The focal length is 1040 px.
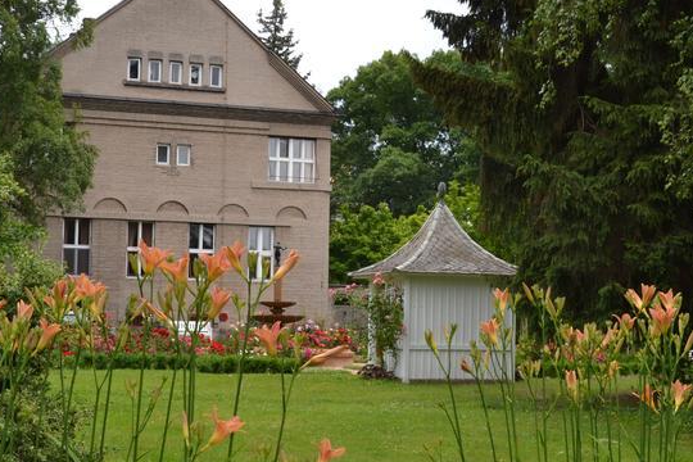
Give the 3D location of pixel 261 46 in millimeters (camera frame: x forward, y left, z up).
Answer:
(33023, 2681, 5797)

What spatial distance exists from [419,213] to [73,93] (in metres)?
16.0

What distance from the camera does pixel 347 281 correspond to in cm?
4248

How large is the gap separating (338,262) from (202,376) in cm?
2222

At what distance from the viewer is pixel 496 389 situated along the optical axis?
18.5m

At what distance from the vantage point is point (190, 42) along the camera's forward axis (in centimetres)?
3221

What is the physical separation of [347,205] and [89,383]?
87.5 feet

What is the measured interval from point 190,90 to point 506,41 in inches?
672

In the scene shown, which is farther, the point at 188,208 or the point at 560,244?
the point at 188,208

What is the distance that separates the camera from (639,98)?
14859 mm

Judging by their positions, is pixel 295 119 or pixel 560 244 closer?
pixel 560 244

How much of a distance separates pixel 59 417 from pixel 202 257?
11.9 feet

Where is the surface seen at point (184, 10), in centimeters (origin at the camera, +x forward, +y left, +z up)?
(3210, 495, 672)

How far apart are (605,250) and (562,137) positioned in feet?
7.07

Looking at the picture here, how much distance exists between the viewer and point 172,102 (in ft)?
103

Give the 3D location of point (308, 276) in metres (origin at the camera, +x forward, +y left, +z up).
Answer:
(32.39, 1.17, -1.42)

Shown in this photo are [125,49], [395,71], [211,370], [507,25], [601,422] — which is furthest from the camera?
[395,71]

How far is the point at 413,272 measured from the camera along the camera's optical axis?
1926 centimetres

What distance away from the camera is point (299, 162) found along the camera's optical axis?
33.0 metres

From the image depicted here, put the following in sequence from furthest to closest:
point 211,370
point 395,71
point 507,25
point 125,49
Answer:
point 395,71
point 125,49
point 211,370
point 507,25

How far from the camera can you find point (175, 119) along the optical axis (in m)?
31.6

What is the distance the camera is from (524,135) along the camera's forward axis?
15.8 m
